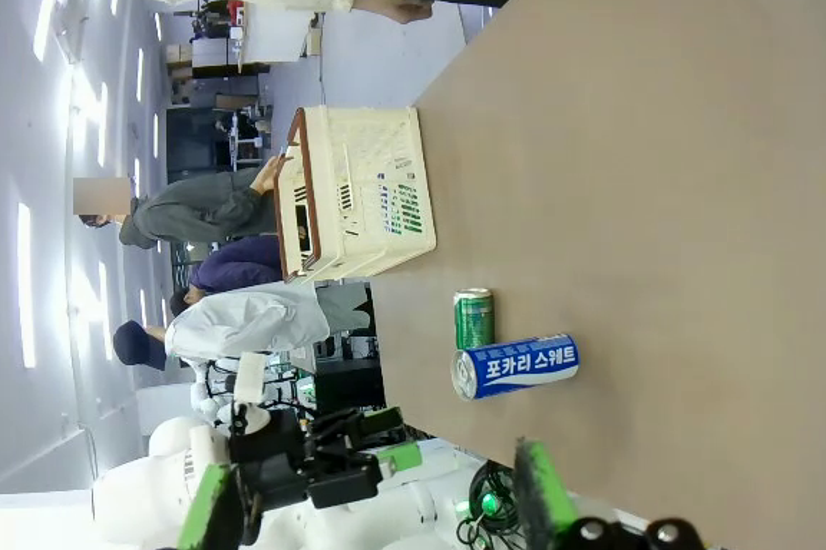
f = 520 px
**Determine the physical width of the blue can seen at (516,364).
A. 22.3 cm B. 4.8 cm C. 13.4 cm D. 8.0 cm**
B

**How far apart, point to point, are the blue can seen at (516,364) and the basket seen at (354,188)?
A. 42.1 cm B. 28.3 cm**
A

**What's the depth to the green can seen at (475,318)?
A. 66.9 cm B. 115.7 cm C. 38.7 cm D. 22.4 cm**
A

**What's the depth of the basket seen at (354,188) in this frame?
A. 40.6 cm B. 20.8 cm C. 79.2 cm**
C

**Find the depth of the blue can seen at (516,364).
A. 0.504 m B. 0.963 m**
A

